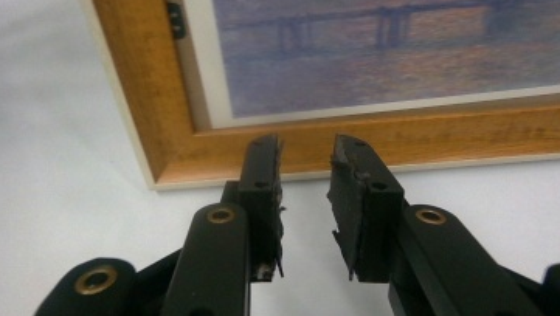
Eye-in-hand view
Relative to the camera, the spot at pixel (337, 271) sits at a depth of 6.1 inches.
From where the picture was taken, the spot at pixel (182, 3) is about 5.1 inches away.
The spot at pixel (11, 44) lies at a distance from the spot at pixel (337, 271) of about 10.3 inches.
